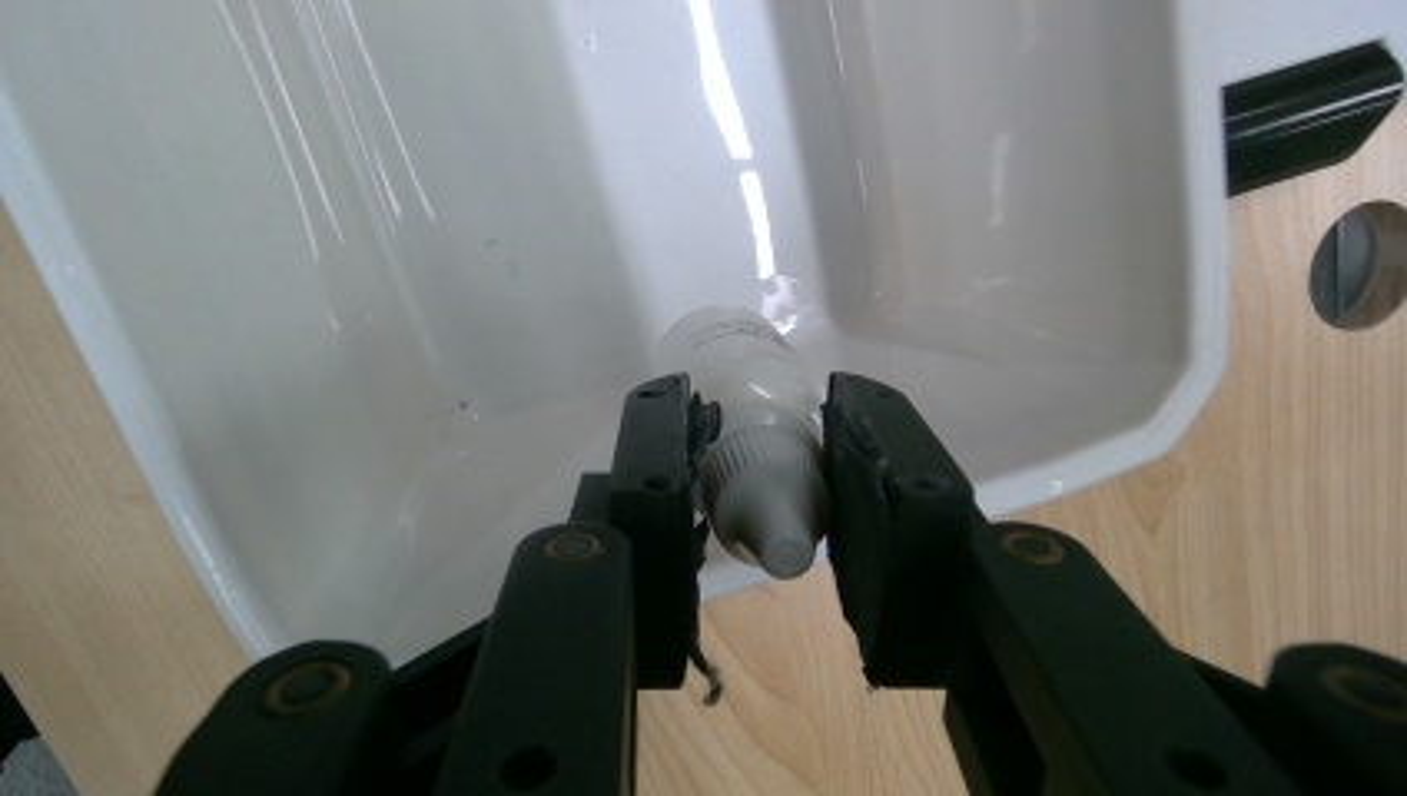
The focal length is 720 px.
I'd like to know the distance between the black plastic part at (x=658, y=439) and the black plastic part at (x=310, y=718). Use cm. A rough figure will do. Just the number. 6
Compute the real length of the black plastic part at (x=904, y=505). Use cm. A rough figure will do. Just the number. 4
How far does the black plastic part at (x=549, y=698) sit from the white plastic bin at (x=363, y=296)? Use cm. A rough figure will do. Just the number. 19
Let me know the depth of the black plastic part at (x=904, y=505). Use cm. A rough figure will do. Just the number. 9
